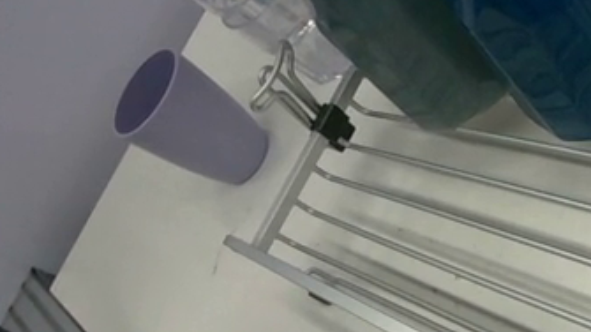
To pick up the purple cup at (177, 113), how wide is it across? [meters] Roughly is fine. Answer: 0.07 m
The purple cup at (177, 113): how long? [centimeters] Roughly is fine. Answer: 12 cm
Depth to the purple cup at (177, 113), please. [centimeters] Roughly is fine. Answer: 50 cm
